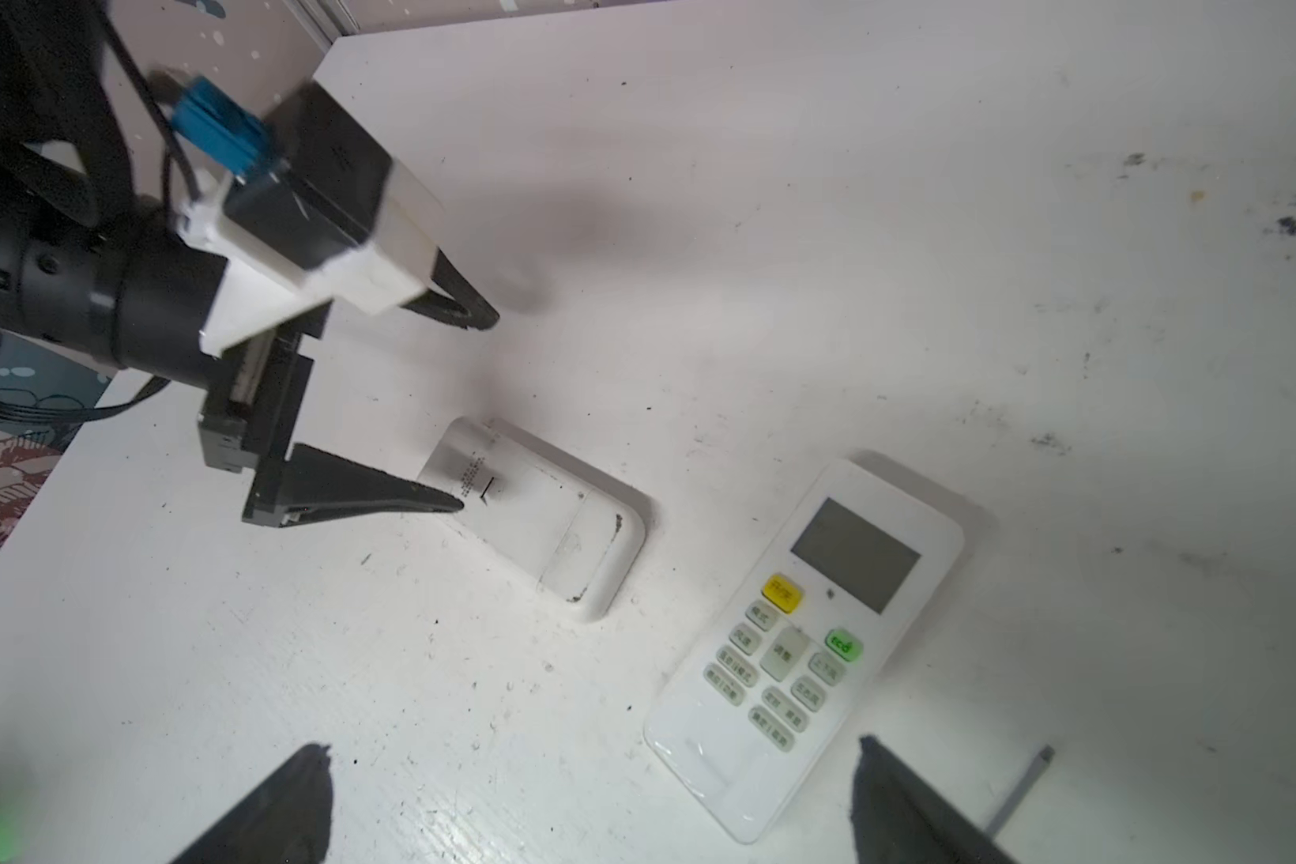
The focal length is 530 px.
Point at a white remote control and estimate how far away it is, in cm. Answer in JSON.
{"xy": [762, 693], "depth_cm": 19.3}
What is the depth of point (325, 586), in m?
0.320
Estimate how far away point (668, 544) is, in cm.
24.3
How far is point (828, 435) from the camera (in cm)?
23.1
